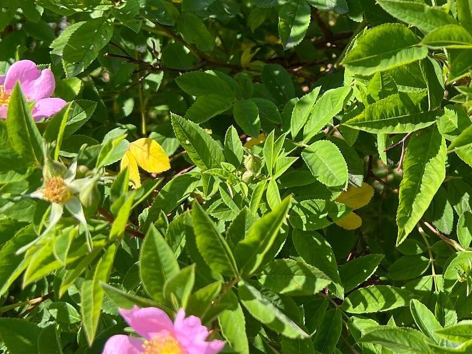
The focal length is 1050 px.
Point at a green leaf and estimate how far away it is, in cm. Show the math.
Location: (419, 179)
Edges: (399, 244), (434, 128)
Size in the image = √((434 - 399)² + (244 - 128)²) = 121 px
Real size ≈ 5.4 cm
Depth = focal length · real size / size in the image = 1050 · 5.4 / 121 = 46.9 cm
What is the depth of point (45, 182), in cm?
43.8
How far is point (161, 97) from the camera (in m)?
0.657
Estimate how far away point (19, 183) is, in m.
0.444
